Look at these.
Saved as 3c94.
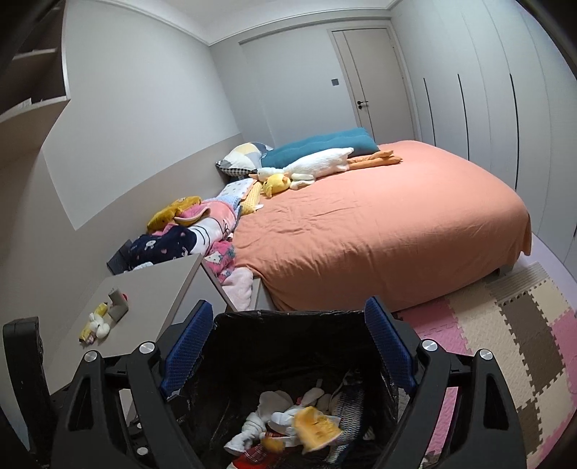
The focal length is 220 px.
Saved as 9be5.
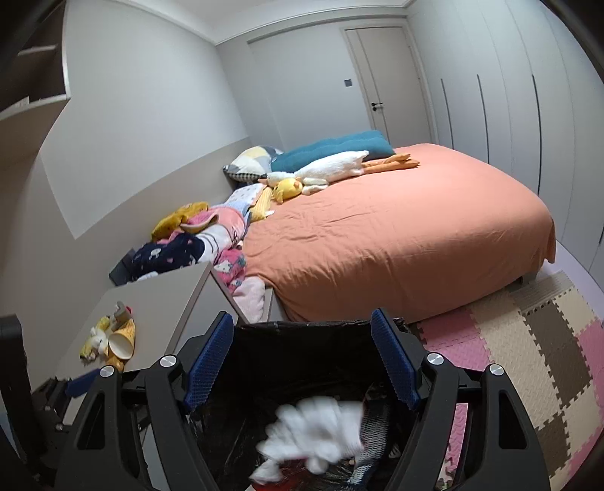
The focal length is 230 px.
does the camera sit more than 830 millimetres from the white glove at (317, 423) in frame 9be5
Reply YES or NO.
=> NO.
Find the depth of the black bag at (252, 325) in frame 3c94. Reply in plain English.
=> The camera sees the black bag at (252, 325) in frame 3c94 at a depth of 394 millimetres.
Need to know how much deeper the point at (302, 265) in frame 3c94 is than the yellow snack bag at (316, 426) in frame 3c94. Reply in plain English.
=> The depth of the point at (302, 265) in frame 3c94 exceeds that of the yellow snack bag at (316, 426) in frame 3c94 by 596 millimetres.
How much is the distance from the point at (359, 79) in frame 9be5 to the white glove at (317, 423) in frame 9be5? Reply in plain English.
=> The Euclidean distance from the point at (359, 79) in frame 9be5 to the white glove at (317, 423) in frame 9be5 measures 3186 millimetres.
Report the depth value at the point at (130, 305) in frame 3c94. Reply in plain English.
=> The camera's distance to the point at (130, 305) in frame 3c94 comes out to 416 millimetres.
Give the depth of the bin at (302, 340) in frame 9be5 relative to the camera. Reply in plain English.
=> The camera is separated from the bin at (302, 340) in frame 9be5 by 373 millimetres.
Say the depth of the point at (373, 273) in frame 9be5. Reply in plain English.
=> The camera's distance to the point at (373, 273) in frame 9be5 comes out to 840 millimetres.
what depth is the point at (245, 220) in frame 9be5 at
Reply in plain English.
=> The camera sees the point at (245, 220) in frame 9be5 at a depth of 1293 millimetres.
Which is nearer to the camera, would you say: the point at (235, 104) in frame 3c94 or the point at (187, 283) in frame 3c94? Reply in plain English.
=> Of the two, the point at (235, 104) in frame 3c94 and the point at (187, 283) in frame 3c94, the one nearest the camera is the point at (187, 283) in frame 3c94.
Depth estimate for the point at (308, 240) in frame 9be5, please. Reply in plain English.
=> The point at (308, 240) in frame 9be5 is at a depth of 1033 millimetres.
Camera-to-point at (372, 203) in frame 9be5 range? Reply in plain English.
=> The range from the camera to the point at (372, 203) in frame 9be5 is 1144 millimetres.
